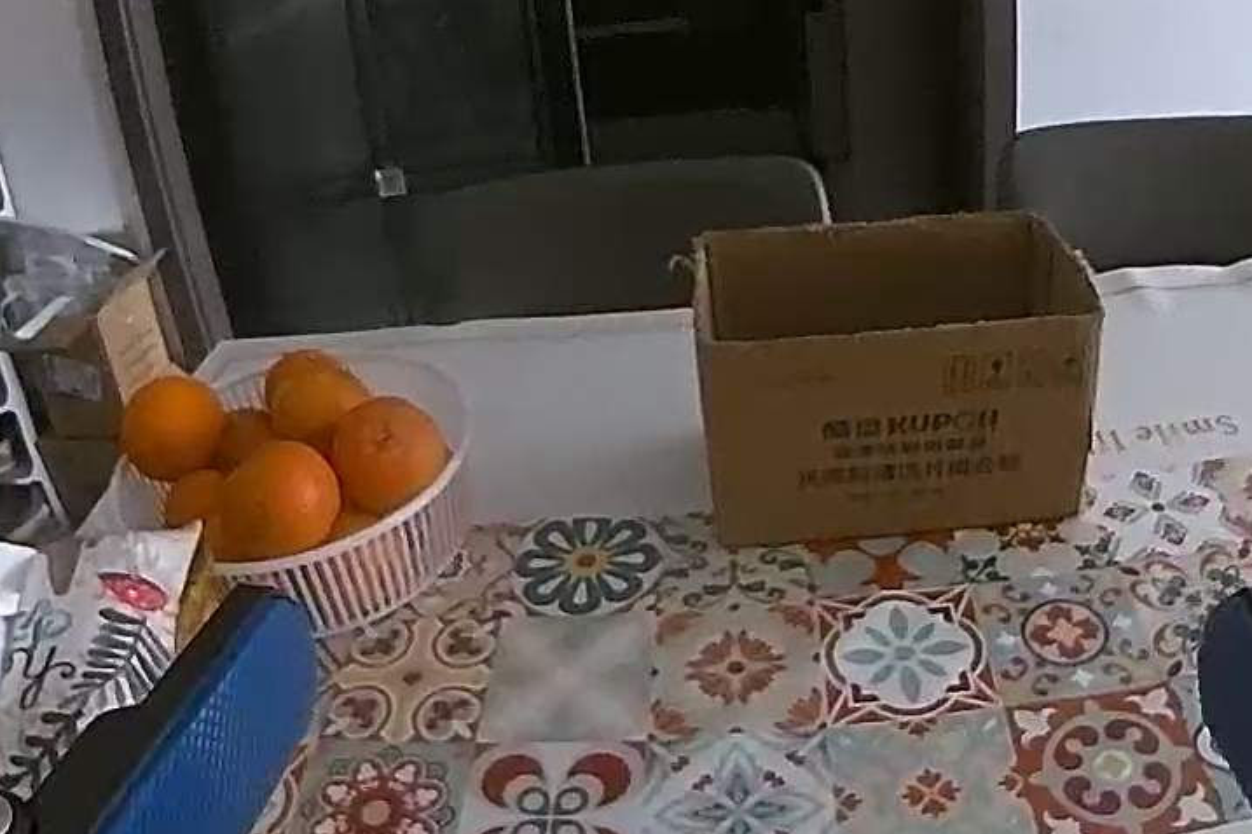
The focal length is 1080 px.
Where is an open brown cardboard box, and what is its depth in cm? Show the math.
Location: (898, 384)
Edge pixels: (700, 394), (1098, 364)
Apparent size = √((1098 − 700)² + (394 − 364)²) = 399 px
True size ≈ 23.0 cm
Depth = focal length × true size ÷ apparent size = 1080 × 23.0 ÷ 399 = 62.3 cm
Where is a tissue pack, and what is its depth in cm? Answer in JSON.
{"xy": [72, 634], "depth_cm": 38.3}
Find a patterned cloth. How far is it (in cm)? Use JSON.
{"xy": [769, 782], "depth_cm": 49.1}
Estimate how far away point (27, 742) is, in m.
0.33
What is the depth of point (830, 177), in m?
2.06
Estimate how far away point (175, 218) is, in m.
1.79
